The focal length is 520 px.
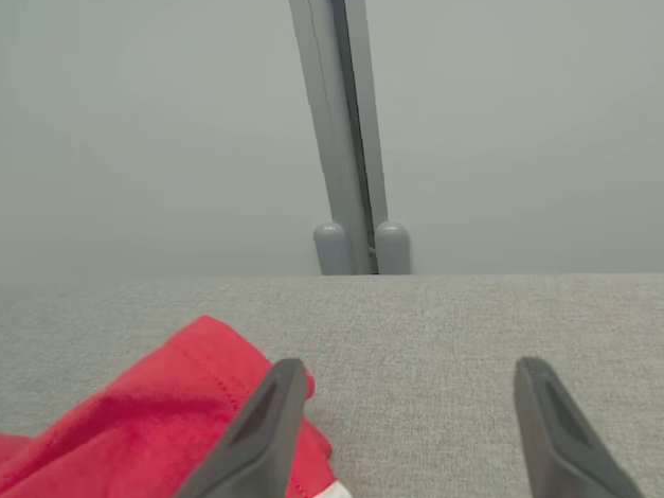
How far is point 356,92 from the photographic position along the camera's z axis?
0.551 meters

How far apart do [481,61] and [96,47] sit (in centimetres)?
38.1

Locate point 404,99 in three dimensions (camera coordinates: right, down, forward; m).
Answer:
(0.072, -0.147, 0.541)

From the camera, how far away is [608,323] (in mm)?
229

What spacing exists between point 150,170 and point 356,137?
0.792 ft

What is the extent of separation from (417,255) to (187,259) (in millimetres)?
297

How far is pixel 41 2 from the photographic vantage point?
572 mm

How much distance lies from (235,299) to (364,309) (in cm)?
7.5

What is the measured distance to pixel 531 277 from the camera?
279mm

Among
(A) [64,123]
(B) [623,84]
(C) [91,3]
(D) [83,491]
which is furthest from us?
(A) [64,123]

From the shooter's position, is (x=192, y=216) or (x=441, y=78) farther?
(x=192, y=216)

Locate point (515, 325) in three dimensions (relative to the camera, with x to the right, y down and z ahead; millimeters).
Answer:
(86, 36, 238)

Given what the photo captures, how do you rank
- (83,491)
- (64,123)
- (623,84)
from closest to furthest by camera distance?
(83,491) → (623,84) → (64,123)

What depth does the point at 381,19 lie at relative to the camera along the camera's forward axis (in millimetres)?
509

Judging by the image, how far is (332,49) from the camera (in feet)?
1.783

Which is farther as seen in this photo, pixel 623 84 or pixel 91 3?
pixel 91 3

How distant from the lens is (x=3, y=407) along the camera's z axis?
0.778 feet

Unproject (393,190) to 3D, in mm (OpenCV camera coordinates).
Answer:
(69, -65, 597)

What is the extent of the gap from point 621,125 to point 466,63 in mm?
163

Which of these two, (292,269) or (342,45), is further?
(292,269)

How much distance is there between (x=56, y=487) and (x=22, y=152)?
0.637m

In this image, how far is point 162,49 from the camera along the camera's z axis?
1.876ft

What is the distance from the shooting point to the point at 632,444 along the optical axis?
0.536 feet
